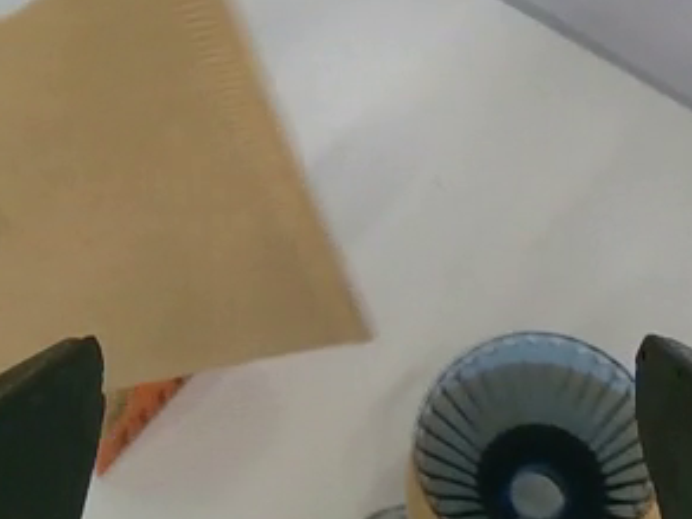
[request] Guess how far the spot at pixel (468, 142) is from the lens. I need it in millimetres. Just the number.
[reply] 653
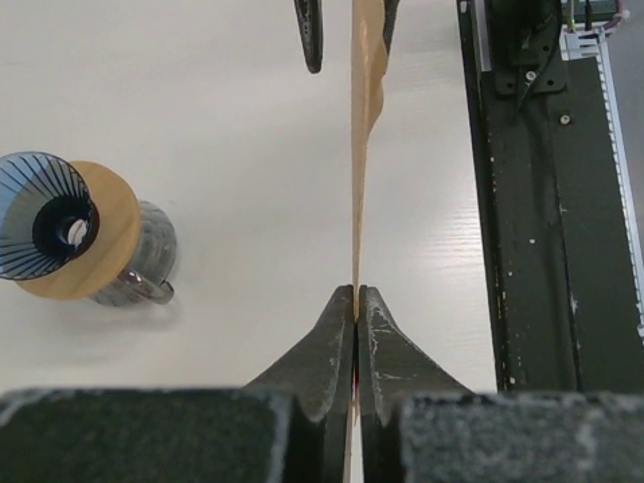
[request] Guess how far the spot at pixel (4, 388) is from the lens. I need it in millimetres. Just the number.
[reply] 547
